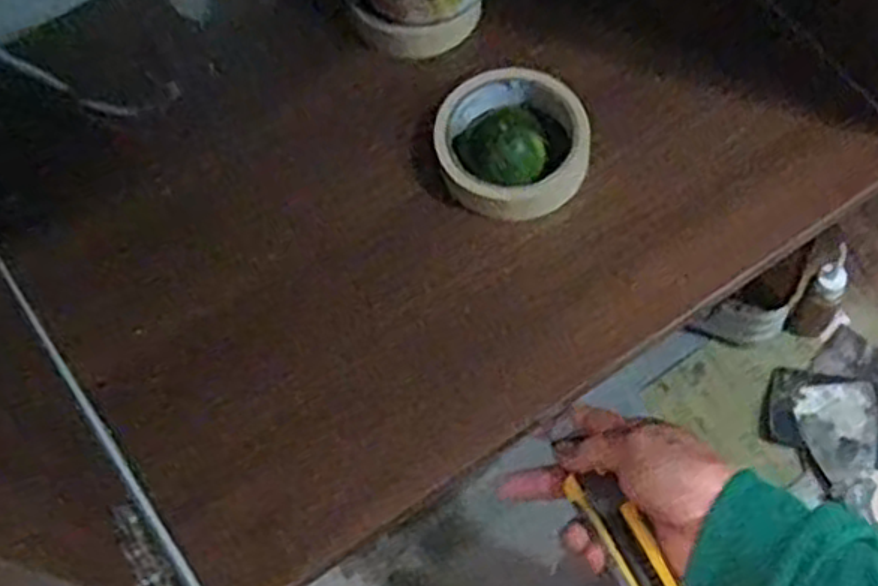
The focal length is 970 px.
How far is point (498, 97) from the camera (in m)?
0.59
